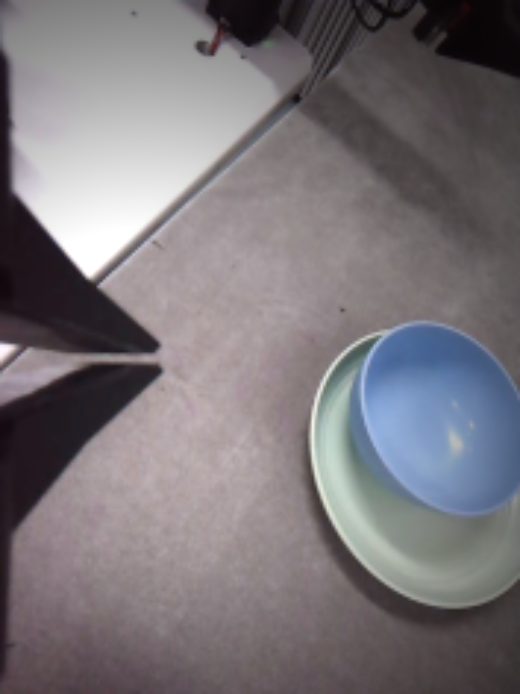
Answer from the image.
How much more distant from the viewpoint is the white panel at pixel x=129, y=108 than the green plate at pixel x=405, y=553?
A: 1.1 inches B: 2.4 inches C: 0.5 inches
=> B: 2.4 inches
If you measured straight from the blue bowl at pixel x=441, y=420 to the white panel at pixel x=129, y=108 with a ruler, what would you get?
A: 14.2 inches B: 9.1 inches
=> A: 14.2 inches
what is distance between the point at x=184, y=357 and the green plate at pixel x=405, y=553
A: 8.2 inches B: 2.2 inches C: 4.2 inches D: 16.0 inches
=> A: 8.2 inches
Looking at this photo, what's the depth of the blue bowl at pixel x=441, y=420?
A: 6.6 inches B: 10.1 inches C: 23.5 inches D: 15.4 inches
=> D: 15.4 inches
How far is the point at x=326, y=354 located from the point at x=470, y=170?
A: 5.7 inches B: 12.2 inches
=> B: 12.2 inches
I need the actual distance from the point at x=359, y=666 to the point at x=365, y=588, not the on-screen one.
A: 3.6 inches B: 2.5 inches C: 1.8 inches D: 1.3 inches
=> C: 1.8 inches
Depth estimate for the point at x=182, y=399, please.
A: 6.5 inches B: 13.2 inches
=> B: 13.2 inches
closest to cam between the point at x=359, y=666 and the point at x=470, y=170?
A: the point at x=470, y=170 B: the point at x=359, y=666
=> B: the point at x=359, y=666
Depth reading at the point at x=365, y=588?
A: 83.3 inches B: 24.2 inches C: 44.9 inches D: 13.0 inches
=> D: 13.0 inches
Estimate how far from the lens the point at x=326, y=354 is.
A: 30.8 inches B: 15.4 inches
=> B: 15.4 inches
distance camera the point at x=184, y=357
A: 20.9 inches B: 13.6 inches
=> B: 13.6 inches
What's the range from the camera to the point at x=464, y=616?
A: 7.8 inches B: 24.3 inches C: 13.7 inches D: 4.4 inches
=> C: 13.7 inches
